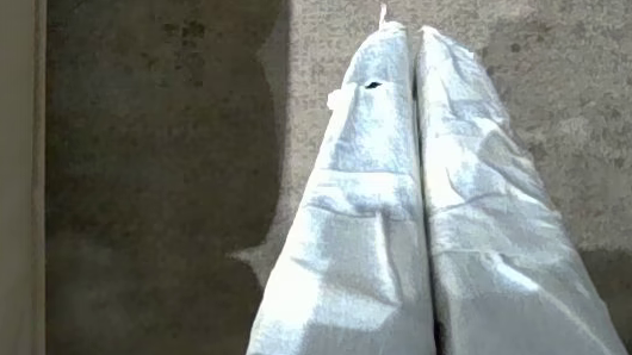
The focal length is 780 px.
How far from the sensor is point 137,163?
0.589 m

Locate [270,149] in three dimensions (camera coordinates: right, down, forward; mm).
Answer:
(-35, -22, 587)

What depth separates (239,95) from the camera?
0.582 meters

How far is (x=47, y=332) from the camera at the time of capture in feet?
1.999

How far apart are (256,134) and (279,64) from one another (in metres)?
0.055

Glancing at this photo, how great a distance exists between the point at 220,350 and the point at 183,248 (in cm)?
8.4

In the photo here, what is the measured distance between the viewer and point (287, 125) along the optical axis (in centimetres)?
58.5

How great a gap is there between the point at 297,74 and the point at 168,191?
0.131 meters

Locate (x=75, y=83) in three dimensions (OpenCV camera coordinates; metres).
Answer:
(-0.180, -0.070, 0.579)

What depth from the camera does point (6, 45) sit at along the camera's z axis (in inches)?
13.61

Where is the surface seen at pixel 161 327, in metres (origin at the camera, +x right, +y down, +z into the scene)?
(-0.117, 0.113, 0.607)

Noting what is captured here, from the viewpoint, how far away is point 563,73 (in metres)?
0.578

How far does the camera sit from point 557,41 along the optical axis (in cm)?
57.4

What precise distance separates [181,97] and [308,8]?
0.380 feet

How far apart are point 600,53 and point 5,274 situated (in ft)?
1.437

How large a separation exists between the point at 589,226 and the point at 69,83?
40.8 centimetres

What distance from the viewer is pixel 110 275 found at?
60.1cm

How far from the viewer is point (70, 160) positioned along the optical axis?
0.586 metres
